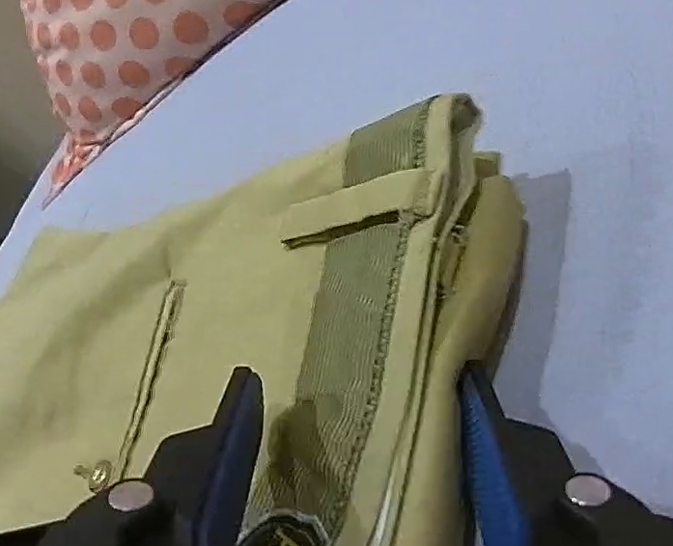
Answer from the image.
Where along the depth axis is the surface at [115, 5], counting from the camera, in centimetres? No need to be exact. Say it as you would aloud.
Answer: Forty-one centimetres.
Distance of the surface at [176, 511] from the lens, in centimetres? No need to be exact. Say it as you would aloud.
Answer: Eight centimetres.
From where this photo was taken, how far away is the surface at [497, 2], in centimetres? No need to be exact. Say it as you would aloud.
Answer: Twenty centimetres.
I'm trying to figure out if the surface at [288, 411] or the surface at [576, 57] is closer to the camera. Which?
Answer: The surface at [288, 411].
How far off is the surface at [385, 373] from whoever took this picture, in centimetres? No need to be exact. Say it as you would aloud.
Answer: Twelve centimetres.
What's the camera depth reading for the surface at [462, 286], in centimetres? No need to be exact. Say it as you would aloud.
Answer: Thirteen centimetres.
Between the surface at [462, 286] and the surface at [288, 411], how far is it, in centimetres? No need to be exact. Say it as you would aloud.
Answer: Five centimetres.
